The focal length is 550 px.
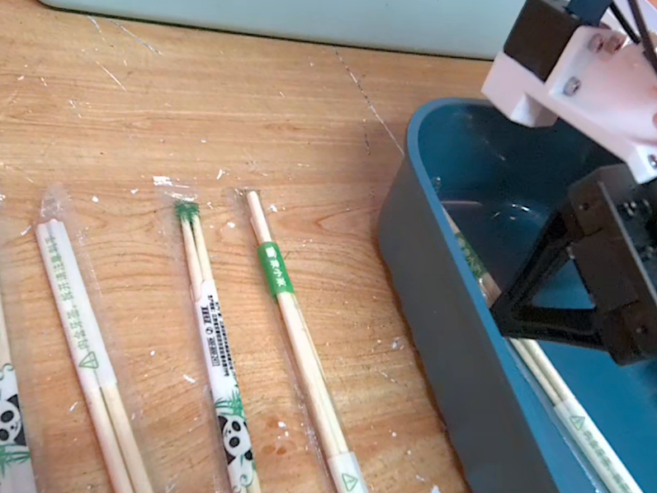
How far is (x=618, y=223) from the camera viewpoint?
21.3cm

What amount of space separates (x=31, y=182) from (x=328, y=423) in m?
0.164

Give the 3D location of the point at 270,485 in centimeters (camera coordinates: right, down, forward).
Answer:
(-2.2, 8.6, 20.8)

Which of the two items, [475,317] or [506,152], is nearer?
[475,317]

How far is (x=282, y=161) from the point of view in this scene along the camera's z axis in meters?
0.313

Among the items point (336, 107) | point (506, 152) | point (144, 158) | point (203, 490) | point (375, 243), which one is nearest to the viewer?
point (203, 490)

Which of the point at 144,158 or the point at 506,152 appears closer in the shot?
the point at 144,158

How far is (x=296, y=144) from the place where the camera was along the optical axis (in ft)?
1.067

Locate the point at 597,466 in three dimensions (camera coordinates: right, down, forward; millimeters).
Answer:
(128, 98, 260)

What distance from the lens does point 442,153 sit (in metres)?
0.311

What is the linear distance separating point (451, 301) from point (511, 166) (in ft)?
0.471

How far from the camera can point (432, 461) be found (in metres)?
0.239

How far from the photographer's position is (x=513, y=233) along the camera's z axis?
34.2 centimetres

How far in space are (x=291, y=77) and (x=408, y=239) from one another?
0.153m

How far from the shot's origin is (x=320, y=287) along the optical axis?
0.273 m

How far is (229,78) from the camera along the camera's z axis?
0.337m

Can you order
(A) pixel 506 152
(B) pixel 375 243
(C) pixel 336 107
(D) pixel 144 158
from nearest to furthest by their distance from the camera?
(D) pixel 144 158
(B) pixel 375 243
(A) pixel 506 152
(C) pixel 336 107

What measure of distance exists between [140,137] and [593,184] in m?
0.212

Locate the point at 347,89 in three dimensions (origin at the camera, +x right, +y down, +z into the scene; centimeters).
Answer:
(1.2, -9.6, 37.3)

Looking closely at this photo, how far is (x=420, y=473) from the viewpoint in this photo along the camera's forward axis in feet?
0.767

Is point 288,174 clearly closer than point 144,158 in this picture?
No

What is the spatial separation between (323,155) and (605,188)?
159 millimetres

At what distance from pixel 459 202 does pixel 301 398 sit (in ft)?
0.537
